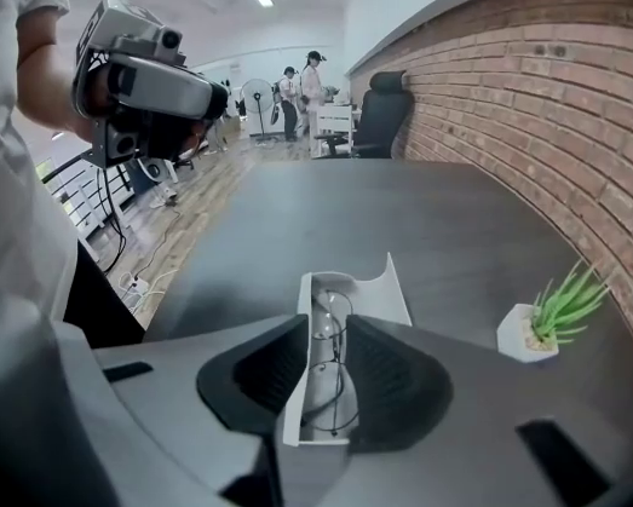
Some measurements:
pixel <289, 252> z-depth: 26.0 cm.
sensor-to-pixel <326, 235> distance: 27.9 cm.
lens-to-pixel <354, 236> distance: 27.4 cm.
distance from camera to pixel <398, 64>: 88.2 cm.
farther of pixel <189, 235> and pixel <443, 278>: Pixel <189, 235>.
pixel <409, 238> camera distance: 26.1 cm.
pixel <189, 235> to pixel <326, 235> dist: 169.6 cm.
